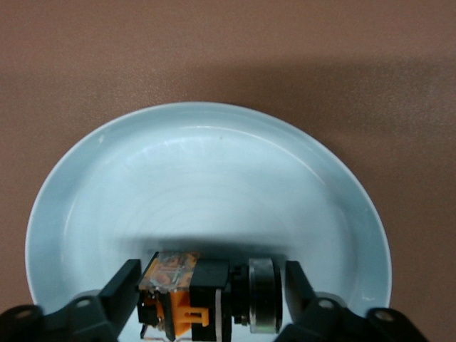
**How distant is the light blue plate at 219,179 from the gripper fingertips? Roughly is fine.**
6 centimeters

